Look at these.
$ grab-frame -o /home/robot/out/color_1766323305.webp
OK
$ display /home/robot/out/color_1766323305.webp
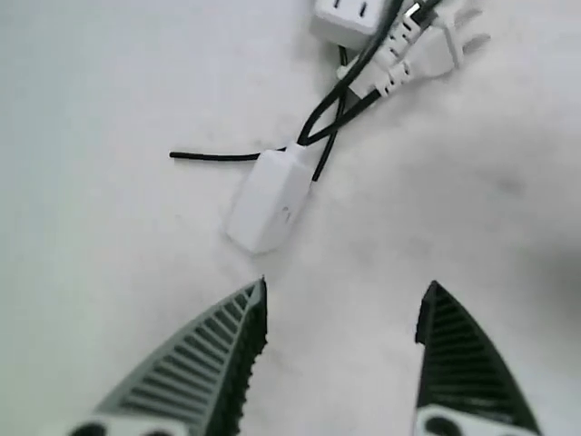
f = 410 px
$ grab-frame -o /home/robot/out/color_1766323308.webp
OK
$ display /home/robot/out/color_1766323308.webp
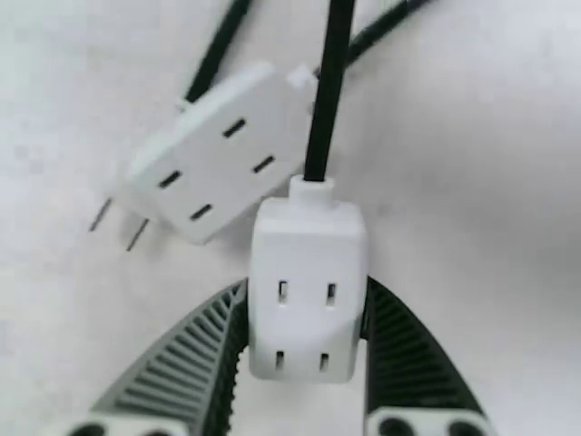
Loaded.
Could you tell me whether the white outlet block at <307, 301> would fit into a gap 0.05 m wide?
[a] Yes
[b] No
a

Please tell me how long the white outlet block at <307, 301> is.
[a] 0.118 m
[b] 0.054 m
b

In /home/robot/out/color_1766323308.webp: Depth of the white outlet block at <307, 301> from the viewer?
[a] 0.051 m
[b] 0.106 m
b

